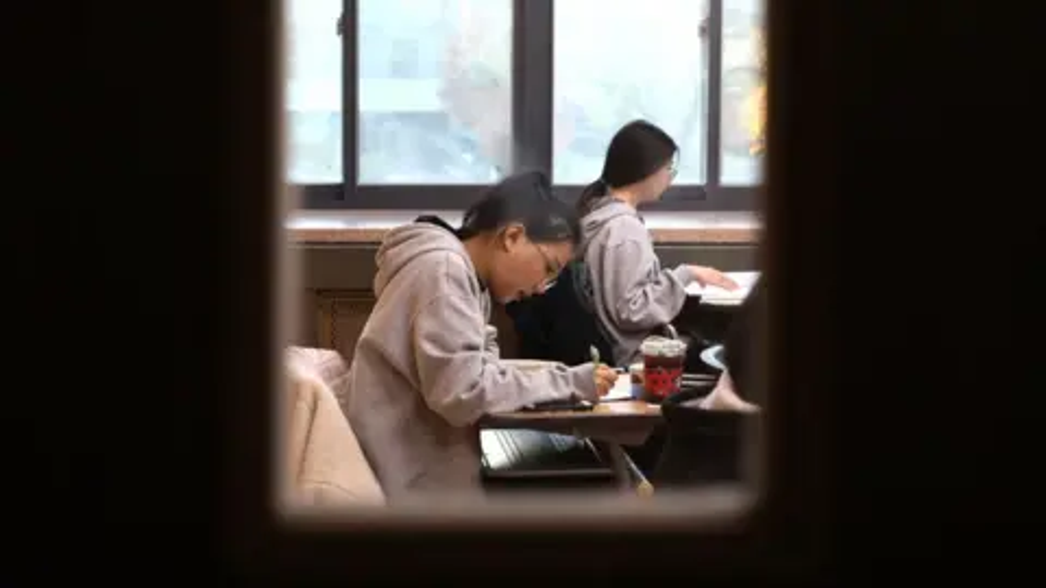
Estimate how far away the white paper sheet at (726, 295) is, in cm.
361.3
